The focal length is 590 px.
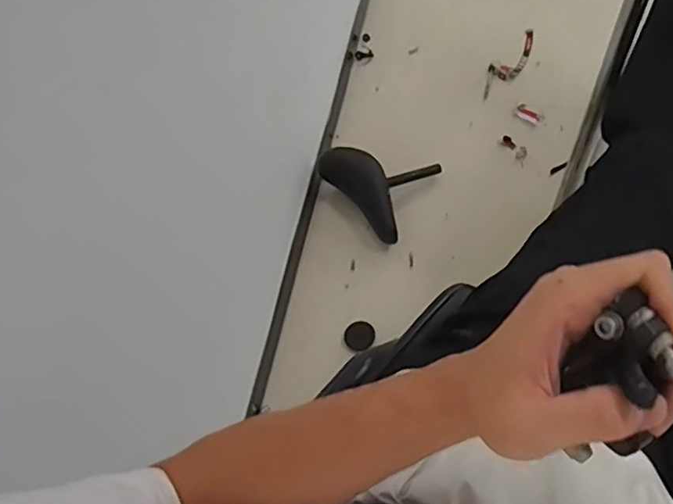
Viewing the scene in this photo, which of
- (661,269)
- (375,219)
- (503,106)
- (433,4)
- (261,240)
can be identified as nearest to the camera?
(661,269)

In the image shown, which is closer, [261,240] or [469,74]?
[261,240]

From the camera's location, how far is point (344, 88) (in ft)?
4.397

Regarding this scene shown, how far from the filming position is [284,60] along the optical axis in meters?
1.056

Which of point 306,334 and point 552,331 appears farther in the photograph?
point 306,334

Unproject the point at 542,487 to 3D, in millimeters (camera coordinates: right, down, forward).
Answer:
(132, 151, 359)

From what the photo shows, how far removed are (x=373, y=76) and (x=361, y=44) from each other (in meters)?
0.088

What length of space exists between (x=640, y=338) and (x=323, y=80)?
1.108 metres

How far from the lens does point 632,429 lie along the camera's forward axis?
0.219 m

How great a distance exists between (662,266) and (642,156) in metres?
0.447

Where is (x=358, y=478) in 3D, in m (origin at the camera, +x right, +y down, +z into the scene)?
(0.014, 0.126, 0.329)

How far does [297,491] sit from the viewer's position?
0.331 m

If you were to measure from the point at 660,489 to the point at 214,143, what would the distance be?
69.0 centimetres

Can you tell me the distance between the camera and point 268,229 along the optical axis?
3.374 ft

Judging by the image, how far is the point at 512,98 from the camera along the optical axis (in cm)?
126.9

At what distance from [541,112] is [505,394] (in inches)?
44.75

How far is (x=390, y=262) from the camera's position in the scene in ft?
3.757

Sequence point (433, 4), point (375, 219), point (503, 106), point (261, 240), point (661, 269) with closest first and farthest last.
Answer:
point (661, 269) → point (261, 240) → point (375, 219) → point (503, 106) → point (433, 4)

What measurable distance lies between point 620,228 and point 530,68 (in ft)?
2.604

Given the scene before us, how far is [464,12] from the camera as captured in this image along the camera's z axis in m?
1.404

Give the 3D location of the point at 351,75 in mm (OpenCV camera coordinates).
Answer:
(41, -401, 1352)

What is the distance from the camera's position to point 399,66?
1.372 meters

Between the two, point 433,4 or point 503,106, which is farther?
point 433,4
